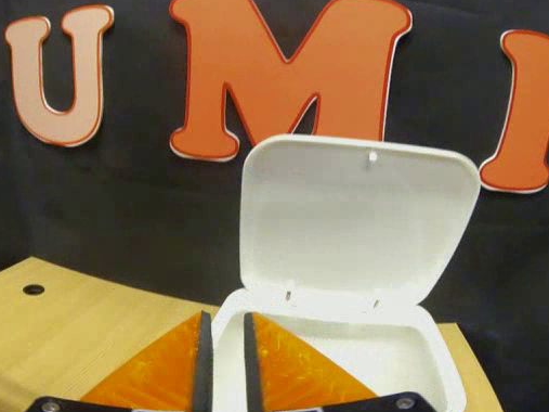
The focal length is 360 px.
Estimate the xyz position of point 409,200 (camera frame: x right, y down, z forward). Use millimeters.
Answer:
(111, -3, 268)

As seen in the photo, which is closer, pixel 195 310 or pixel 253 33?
pixel 253 33

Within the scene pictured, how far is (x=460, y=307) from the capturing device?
1.932ft

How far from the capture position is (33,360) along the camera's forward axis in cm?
39.8

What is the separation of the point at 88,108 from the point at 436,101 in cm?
58.2

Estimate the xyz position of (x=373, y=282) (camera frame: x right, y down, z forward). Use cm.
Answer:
(9.4, 8.3, 31.3)

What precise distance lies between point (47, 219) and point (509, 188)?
92.7cm

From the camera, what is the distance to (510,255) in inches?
20.52

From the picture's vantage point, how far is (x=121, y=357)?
0.474 m

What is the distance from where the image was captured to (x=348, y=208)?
0.278 m

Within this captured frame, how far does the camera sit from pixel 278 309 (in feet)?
1.042

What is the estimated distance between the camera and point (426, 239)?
0.284m

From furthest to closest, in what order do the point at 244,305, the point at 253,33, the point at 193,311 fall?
the point at 193,311
the point at 253,33
the point at 244,305

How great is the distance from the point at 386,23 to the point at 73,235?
754 millimetres

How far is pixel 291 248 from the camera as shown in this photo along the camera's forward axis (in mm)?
304

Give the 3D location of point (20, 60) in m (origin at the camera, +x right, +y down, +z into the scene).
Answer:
(-0.521, -0.334, 0.514)

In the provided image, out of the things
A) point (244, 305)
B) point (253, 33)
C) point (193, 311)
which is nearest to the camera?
point (244, 305)

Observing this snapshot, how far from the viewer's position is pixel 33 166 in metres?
0.620

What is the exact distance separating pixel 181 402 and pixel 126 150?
0.556 m

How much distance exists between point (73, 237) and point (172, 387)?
71.0cm

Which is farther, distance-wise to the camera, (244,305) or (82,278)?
(82,278)

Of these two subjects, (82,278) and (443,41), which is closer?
(443,41)

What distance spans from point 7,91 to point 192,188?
51.1cm
